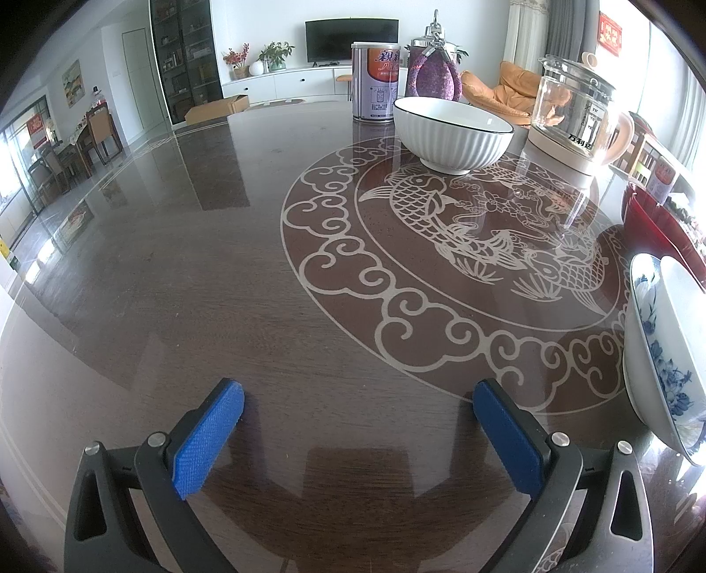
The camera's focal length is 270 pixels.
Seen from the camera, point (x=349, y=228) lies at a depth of 0.178 m.
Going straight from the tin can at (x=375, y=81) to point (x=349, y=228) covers 0.255 m.
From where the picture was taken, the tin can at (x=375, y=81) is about 0.266 m away.
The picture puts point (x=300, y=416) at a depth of 0.108 m.
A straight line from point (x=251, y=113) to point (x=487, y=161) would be 0.438 m long.
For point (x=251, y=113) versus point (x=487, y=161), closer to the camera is point (x=487, y=161).
